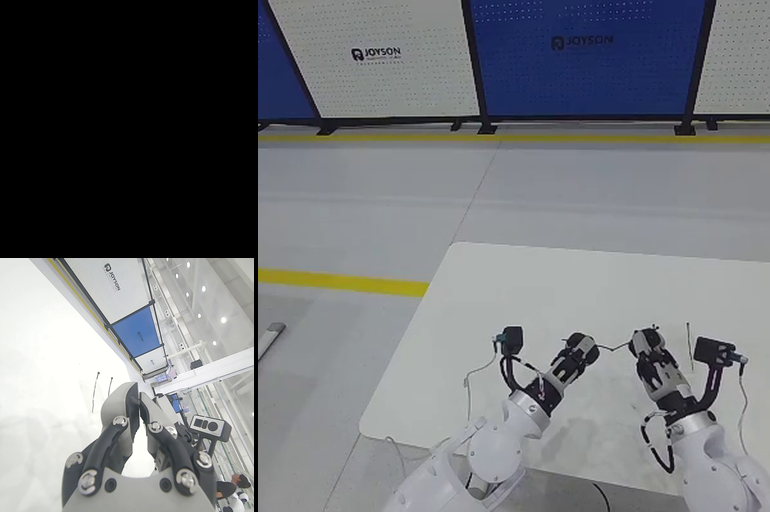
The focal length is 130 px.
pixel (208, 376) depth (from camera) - 287.3 centimetres
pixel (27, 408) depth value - 19.0 centimetres
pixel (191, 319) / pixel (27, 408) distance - 564.2 centimetres
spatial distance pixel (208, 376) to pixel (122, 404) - 337.4 centimetres
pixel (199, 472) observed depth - 6.2 centimetres
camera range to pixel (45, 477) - 18.3 centimetres
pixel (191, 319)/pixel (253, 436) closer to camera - pixel (253, 436)
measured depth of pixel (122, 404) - 10.2 centimetres
